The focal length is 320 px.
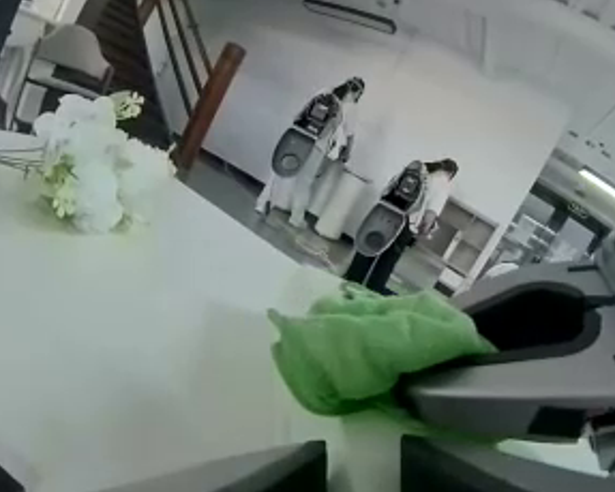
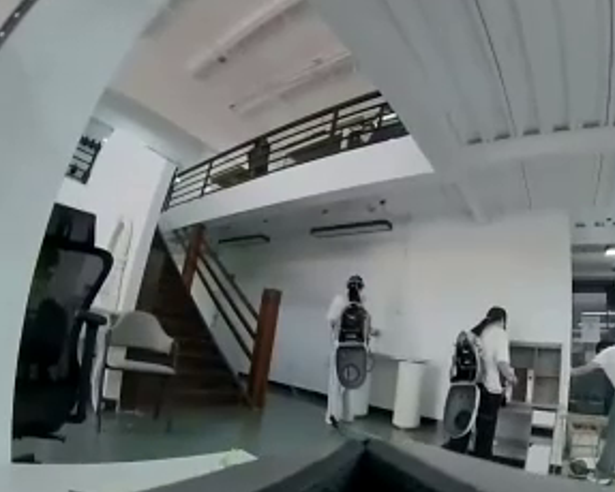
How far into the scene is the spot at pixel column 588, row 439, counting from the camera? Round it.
2.3m.
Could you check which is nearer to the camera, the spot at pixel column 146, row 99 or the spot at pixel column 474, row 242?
The spot at pixel column 474, row 242.
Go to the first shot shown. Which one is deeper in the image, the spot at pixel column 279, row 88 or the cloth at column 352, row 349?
The spot at pixel column 279, row 88.
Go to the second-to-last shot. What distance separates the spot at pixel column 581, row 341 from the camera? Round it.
0.1m.
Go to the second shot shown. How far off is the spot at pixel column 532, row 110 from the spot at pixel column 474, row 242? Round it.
1.8m.
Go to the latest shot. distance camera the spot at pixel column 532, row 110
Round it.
2.0m.
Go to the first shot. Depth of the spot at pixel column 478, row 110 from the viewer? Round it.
3.0m.
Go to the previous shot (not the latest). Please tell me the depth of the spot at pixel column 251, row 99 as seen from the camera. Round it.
4.1m.
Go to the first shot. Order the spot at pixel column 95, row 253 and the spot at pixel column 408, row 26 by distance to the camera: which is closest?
The spot at pixel column 95, row 253.
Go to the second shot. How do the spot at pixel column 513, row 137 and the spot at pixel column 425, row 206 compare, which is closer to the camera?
The spot at pixel column 513, row 137.
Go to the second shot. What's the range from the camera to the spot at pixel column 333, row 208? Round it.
4.3m.
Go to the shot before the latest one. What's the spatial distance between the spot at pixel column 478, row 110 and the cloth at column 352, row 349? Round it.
3.7m.
